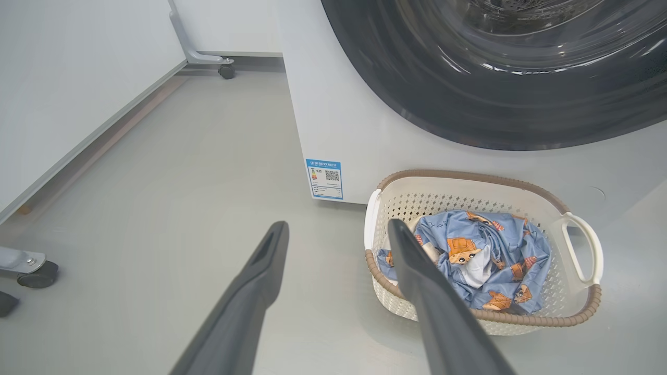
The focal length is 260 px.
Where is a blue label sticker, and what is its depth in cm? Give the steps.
Position in the image: (325, 179)
Endpoints: (309, 180), (341, 178)
Size in pixels = √((341 - 309)² + (180 - 178)²) = 32 px
Actual size ≈ 6.4 cm
Distance = focal length × actual size / size in pixels = 260 × 6.4 / 32 = 52.0 cm
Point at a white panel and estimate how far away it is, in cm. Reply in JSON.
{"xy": [78, 78], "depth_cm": 59.6}
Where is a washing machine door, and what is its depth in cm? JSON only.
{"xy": [469, 99], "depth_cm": 28.0}
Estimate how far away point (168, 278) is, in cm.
46.8
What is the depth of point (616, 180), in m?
0.353
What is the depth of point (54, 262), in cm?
49.8
